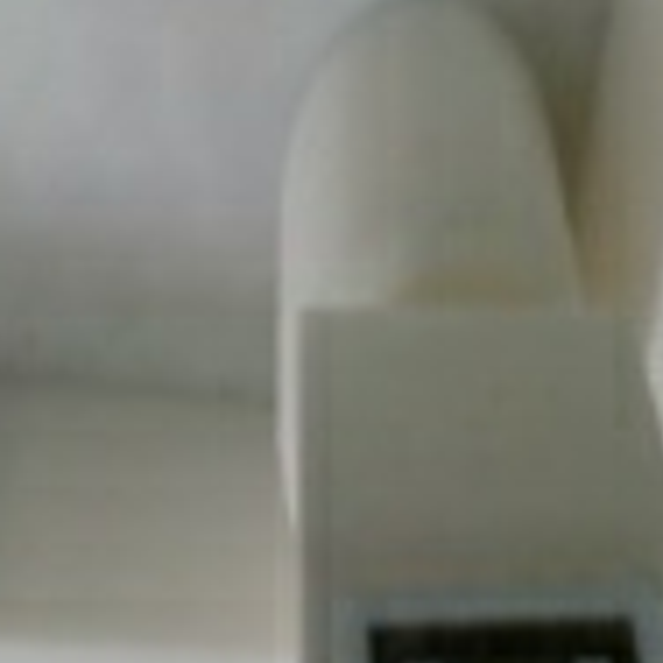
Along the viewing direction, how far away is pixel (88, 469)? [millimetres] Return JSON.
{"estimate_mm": 134}
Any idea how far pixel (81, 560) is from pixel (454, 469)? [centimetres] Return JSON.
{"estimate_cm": 5.3}
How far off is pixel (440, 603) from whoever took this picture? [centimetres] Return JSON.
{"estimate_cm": 8.5}
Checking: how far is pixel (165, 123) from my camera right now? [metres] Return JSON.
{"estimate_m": 0.129}
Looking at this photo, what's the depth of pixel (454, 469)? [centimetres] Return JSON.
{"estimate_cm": 9.2}
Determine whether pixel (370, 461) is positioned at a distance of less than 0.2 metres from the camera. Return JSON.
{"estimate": true}
